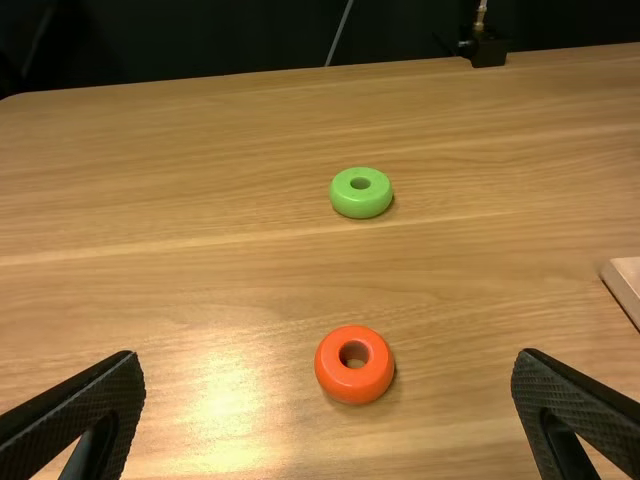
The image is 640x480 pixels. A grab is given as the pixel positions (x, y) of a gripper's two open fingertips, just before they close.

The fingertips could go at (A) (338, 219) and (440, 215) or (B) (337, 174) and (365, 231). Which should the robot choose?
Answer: B

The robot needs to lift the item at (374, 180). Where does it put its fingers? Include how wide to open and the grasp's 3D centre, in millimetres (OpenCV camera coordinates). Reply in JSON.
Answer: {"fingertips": [[317, 198], [404, 199]], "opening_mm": 73, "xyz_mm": [31, -33, 331]}

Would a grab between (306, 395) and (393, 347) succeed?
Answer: Yes

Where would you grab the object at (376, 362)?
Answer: [[296, 369], [411, 373]]

